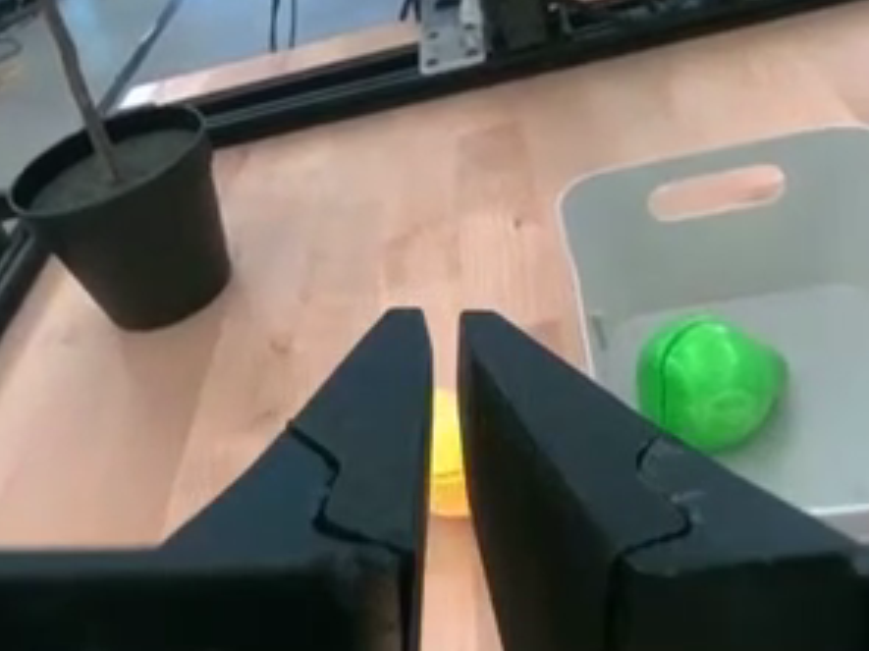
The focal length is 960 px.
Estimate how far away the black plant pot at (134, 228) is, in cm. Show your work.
Physical size: about 9.2 cm
Edges: (62, 259), (212, 184)
Apparent size = sqrt((212 - 62)^2 + (259 - 184)^2) = 168 px
Depth = focal length * physical size / apparent size = 960 * 9.2 / 168 = 52.6 cm
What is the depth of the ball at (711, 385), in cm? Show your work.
Physical size: about 5.3 cm
Edges: (643, 346), (768, 418)
Apparent size = sqrt((768 - 643)^2 + (418 - 346)^2) = 144 px
Depth = focal length * physical size / apparent size = 960 * 5.3 / 144 = 35.3 cm
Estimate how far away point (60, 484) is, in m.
0.474
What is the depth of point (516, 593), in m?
0.082
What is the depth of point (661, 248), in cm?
43.7
